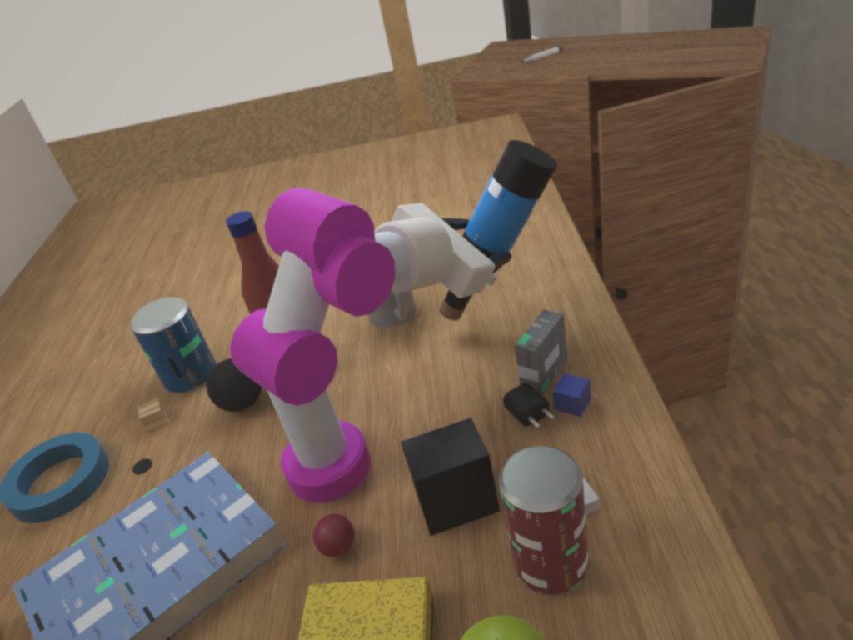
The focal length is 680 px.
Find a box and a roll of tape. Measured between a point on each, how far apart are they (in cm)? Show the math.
Box: at (541, 351), depth ≈ 74.2 cm
Roll of tape: at (62, 495), depth ≈ 75.1 cm
Difference in the image plane ≈ 55.6 cm
Depth difference = 75.1 - 74.2 = 0.9 cm
Total distance = √(difference in the image plane² + depth difference²) = √(55.6² + 0.9²) = 55.6 cm
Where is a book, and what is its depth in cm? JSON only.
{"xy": [152, 562], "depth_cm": 64.3}
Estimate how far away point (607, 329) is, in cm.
84.2
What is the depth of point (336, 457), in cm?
70.1
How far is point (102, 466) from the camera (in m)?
0.79
